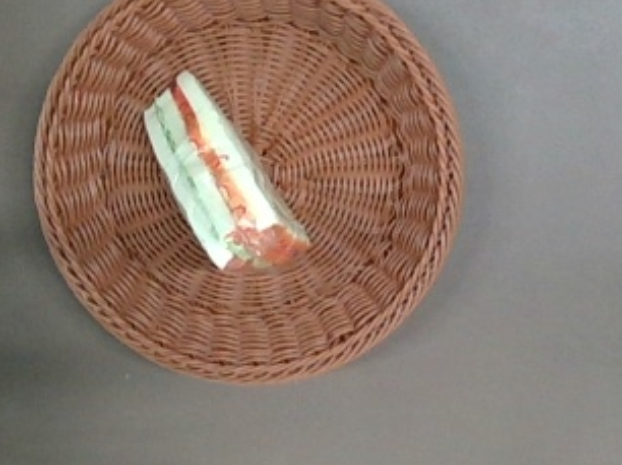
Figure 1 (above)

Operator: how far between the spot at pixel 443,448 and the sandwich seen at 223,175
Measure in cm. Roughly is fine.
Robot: Around 30cm, point to point.
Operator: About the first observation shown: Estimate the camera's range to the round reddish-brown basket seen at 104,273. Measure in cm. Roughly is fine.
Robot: Looks like 57cm.
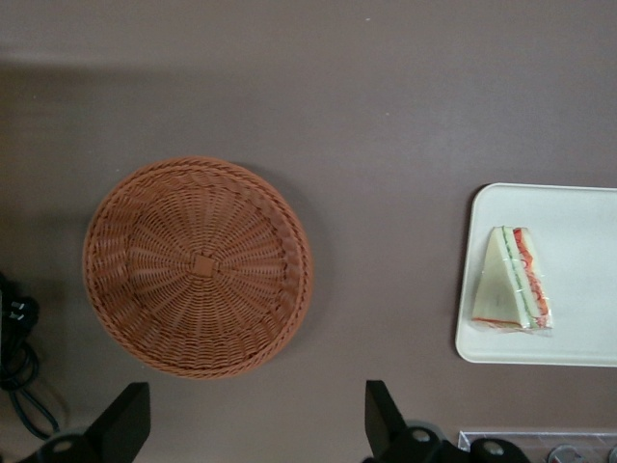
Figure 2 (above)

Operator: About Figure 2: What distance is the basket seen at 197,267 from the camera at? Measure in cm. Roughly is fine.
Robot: Looks like 51cm.
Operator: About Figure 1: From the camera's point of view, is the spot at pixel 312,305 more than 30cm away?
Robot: yes
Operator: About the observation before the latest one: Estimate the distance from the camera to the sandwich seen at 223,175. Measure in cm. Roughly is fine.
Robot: 50cm, roughly.
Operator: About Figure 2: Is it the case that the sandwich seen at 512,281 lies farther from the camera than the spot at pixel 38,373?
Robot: no
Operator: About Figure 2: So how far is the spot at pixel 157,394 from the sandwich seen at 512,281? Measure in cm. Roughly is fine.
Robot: My estimate is 53cm.
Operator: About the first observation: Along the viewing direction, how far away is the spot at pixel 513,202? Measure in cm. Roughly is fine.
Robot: 60cm, roughly.
